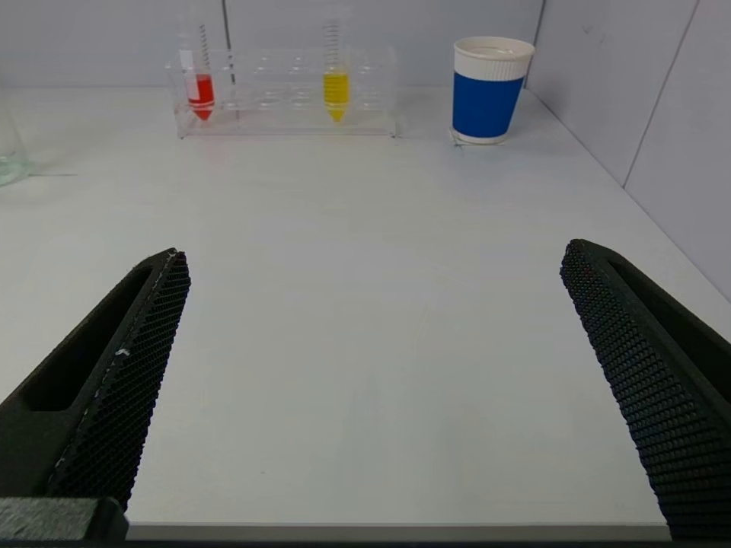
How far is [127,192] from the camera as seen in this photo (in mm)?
428

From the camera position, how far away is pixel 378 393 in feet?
0.867

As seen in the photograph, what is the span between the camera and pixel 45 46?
629mm

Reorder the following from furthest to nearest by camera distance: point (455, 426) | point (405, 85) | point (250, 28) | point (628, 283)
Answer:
point (405, 85), point (250, 28), point (455, 426), point (628, 283)

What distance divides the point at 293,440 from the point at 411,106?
1.575 feet

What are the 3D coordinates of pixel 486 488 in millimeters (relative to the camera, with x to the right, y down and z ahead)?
(54, 96, 223)

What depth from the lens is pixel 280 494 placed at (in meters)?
0.216

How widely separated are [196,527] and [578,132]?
52.1 cm

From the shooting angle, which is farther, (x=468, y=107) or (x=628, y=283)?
(x=468, y=107)

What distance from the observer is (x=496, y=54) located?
51.8 centimetres

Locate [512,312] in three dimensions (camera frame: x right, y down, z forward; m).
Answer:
(0.093, 0.024, 0.320)

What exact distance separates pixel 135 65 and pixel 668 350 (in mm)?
731

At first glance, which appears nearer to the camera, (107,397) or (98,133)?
(107,397)

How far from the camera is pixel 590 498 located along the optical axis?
0.221 meters

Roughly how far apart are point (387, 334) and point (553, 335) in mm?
100

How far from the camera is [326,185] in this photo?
448 millimetres

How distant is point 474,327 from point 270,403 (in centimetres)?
13.2

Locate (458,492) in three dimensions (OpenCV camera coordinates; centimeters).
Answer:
(4.1, 9.7, 22.1)

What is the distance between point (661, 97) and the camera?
1.327 feet

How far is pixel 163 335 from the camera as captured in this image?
10.3cm

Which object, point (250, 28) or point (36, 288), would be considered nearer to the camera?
point (36, 288)

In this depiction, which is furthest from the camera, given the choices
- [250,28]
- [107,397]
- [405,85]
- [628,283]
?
[405,85]

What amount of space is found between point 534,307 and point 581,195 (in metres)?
0.173
